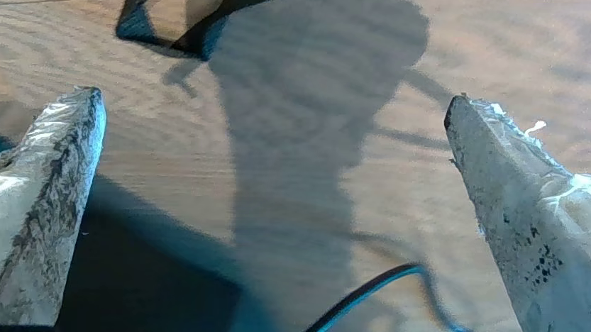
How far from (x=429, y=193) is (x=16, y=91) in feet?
1.053

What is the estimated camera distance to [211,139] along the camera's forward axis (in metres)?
0.336

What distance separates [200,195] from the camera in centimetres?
38.4

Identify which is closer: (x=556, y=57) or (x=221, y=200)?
(x=556, y=57)

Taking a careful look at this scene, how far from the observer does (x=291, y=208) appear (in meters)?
0.380

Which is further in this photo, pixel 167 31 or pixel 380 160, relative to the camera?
pixel 380 160

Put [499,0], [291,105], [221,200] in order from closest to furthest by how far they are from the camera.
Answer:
[499,0], [291,105], [221,200]

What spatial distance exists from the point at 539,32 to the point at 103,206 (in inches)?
14.27

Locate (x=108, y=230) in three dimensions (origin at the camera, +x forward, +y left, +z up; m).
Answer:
(0.426, 0.180, -0.063)

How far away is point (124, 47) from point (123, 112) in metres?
0.059

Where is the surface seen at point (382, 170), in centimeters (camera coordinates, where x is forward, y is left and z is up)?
(33.7, -6.0, -0.3)

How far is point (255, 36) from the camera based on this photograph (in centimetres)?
27.0

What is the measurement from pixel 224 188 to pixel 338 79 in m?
0.142

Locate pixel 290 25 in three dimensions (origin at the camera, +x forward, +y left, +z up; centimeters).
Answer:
(26.3, 0.3, 8.1)

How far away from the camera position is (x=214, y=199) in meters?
0.384

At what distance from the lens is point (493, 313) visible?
445 millimetres

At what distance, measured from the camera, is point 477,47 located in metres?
0.260

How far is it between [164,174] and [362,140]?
6.45 inches

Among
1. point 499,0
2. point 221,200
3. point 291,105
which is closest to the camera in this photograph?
point 499,0

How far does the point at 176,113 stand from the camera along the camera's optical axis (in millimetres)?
322

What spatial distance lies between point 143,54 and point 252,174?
4.89 inches

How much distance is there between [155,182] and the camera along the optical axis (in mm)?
380

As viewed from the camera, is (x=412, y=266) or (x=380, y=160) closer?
(x=380, y=160)
